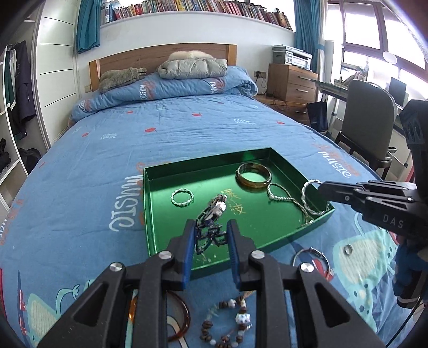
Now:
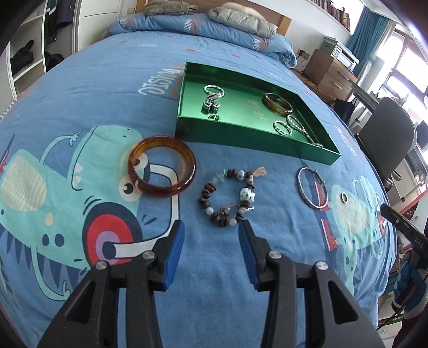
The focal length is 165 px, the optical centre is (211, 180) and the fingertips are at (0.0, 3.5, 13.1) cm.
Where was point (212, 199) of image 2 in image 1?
[212, 331]
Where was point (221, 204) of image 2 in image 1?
[220, 333]
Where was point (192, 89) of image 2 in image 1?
[159, 204]
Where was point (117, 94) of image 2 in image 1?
[92, 235]
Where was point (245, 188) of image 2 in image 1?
[238, 314]
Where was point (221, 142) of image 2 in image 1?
[204, 276]
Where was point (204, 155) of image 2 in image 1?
[193, 294]
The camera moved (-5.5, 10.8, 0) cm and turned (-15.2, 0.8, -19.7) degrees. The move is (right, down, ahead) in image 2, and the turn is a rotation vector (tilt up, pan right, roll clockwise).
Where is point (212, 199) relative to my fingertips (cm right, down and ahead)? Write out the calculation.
Same point in image 1: (212, 331)
Lens distortion: too large to triangulate
Depth by eye ≈ 17.2 cm
Right of the camera = (x - centre x) · depth / focal length = (212 - 211) · 17.2 / 165 = 0.1 cm
Down from the camera = (y - centre y) · depth / focal length = (199 - 180) · 17.2 / 165 = 2.0 cm
From the fingertips = (right, down, depth) - fingertips = (0.1, 2.0, 17.2) - (0.0, 3.5, 13.1) = (0.1, -1.5, 4.1) cm
If I closed now, would that point be between the fingertips? no
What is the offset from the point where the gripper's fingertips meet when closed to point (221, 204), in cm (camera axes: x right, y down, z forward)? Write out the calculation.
Same point in image 1: (220, 333)
Lens distortion: too large to triangulate
Depth by eye ≈ 17.2 cm
Right of the camera = (x - centre x) · depth / focal length = (221 - 211) · 17.2 / 165 = 1.0 cm
Down from the camera = (y - centre y) · depth / focal length = (204 - 180) · 17.2 / 165 = 2.5 cm
From the fingertips = (right, down, depth) - fingertips = (1.0, 2.5, 17.2) - (0.0, 3.5, 13.1) = (1.0, -1.0, 4.1) cm
If I closed now, would that point be between the fingertips? no
